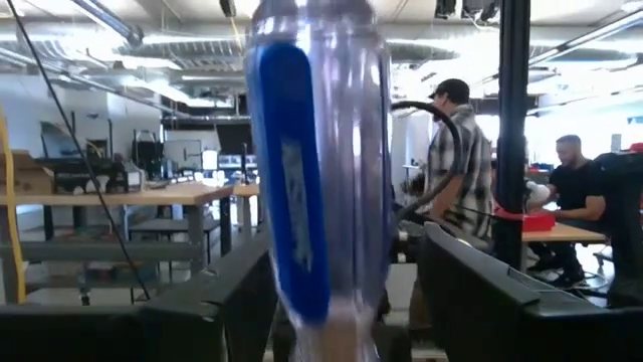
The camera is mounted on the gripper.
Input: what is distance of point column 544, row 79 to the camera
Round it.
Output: Approximately 166 inches
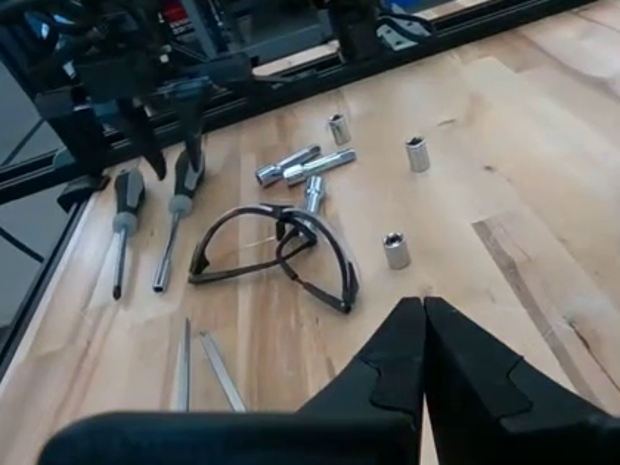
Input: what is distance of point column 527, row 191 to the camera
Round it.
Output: Approximately 13 inches
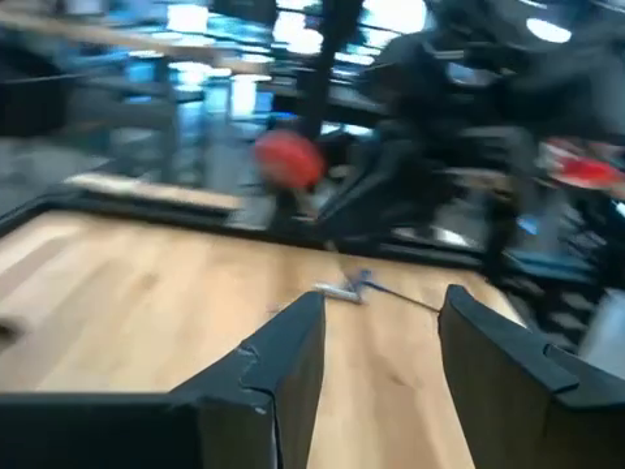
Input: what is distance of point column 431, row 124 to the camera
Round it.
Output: Approximately 10 inches
